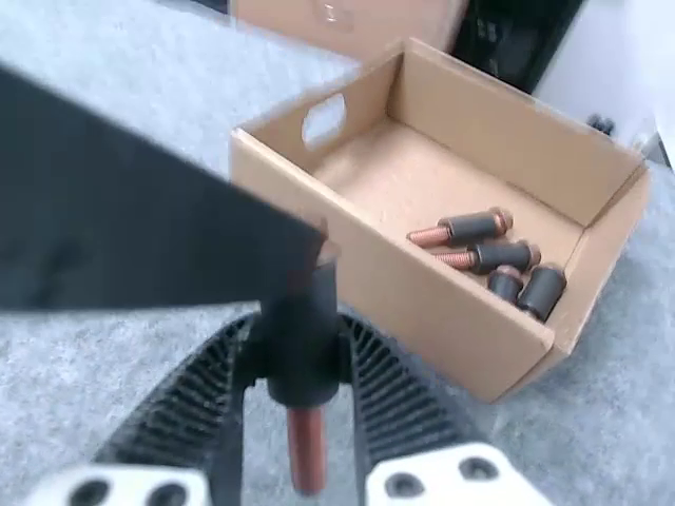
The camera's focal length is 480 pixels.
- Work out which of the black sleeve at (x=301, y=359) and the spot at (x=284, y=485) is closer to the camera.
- the black sleeve at (x=301, y=359)
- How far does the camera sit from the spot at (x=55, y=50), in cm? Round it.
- ~40 cm
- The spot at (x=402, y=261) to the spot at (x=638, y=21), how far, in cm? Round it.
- ~116 cm
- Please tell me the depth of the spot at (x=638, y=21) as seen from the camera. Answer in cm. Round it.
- ~105 cm
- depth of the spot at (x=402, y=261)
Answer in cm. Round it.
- ~23 cm
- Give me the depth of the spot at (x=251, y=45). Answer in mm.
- ~450 mm
